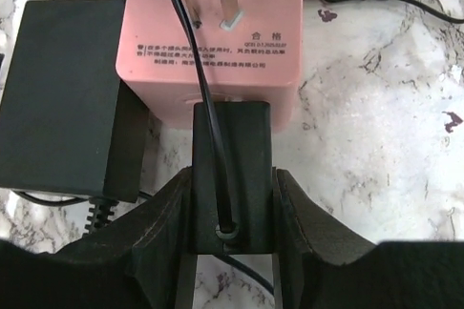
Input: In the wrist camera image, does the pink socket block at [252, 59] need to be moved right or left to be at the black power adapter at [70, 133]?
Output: left
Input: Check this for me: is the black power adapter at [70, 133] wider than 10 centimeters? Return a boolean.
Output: false
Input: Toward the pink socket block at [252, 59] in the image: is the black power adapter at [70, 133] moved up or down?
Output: up
